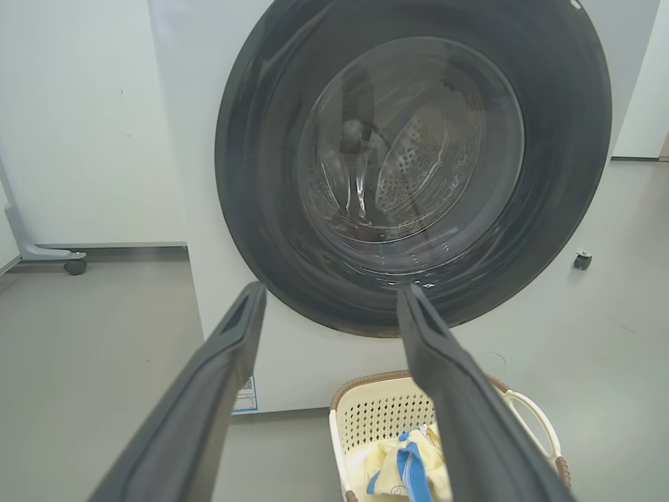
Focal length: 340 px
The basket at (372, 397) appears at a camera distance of 21.9 inches.
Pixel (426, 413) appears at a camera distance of 23.3 inches.
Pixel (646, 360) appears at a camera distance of 31.8 inches.
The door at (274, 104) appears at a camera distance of 14.4 inches.
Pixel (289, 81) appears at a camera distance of 14.1 inches.
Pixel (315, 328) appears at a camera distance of 21.0 inches.
